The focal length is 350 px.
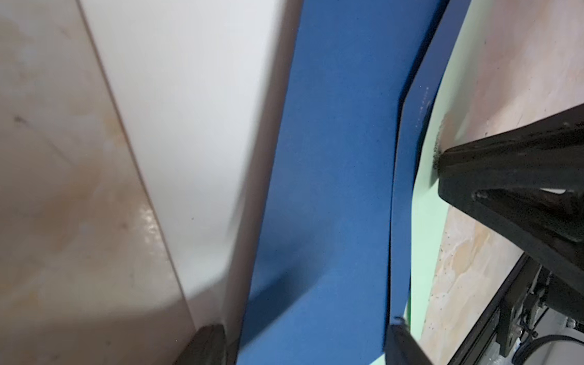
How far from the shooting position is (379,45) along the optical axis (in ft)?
0.362

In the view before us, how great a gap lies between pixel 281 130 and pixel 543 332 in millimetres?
466

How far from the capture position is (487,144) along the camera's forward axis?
0.503 ft

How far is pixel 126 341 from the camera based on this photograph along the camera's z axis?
85 mm

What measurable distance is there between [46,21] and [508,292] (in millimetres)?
383

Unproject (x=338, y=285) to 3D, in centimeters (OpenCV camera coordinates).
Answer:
(1.8, 3.6, 13.7)

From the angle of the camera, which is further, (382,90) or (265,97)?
(382,90)

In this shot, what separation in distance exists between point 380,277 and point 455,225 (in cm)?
7.8

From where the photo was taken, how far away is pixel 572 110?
145mm

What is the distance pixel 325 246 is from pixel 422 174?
0.212 ft

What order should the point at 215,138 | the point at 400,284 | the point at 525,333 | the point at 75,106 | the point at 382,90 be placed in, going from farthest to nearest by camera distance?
the point at 525,333 > the point at 400,284 > the point at 382,90 > the point at 215,138 > the point at 75,106

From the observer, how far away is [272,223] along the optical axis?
103 mm

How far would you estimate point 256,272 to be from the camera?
10.5cm

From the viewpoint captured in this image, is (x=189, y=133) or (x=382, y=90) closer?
(x=189, y=133)

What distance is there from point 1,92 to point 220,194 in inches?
1.87

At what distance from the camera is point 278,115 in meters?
0.095

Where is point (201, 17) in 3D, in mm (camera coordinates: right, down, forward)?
(-19, -33, 72)

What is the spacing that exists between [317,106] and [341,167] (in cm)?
2.4

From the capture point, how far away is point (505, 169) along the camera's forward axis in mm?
138

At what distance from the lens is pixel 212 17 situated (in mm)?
73

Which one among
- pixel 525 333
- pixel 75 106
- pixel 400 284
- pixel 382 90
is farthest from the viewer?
pixel 525 333

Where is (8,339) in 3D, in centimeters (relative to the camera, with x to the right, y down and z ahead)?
(-5.3, 2.7, 6.8)

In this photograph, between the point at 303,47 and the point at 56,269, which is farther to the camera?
the point at 303,47
